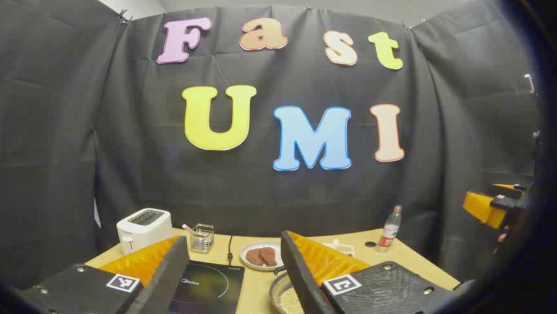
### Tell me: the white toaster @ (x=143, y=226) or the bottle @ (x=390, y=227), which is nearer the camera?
The white toaster

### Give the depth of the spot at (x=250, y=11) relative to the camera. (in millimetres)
884 millimetres

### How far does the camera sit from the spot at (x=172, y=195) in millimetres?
871 millimetres

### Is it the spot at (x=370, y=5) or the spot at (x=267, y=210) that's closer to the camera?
The spot at (x=267, y=210)

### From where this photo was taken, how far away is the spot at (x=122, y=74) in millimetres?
789 millimetres

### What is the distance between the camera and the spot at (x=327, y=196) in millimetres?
958 millimetres

